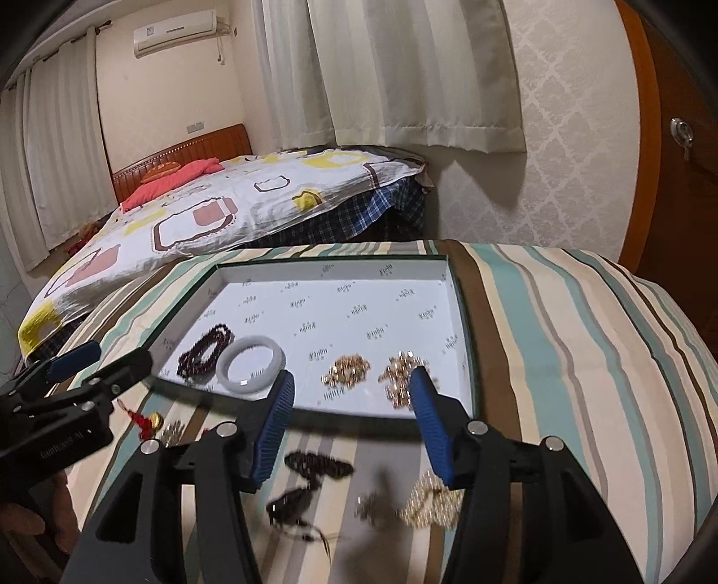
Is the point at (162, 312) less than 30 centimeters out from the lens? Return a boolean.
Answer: False
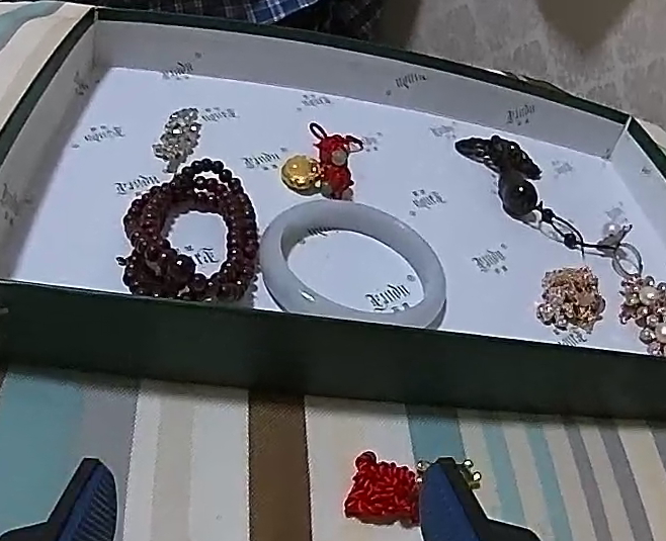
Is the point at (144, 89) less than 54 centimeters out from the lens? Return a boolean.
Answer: True
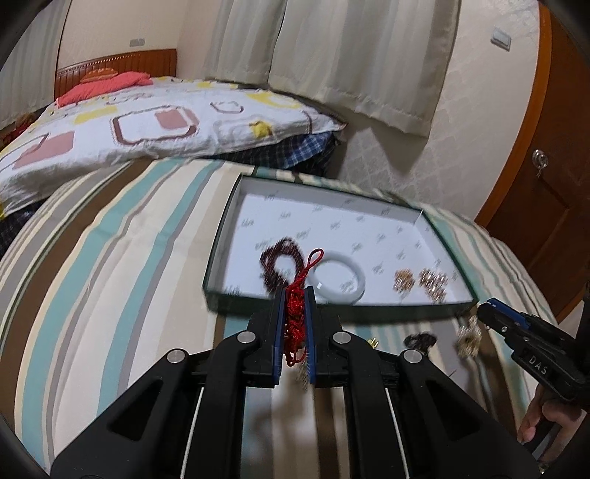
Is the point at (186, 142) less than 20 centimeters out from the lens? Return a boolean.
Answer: False
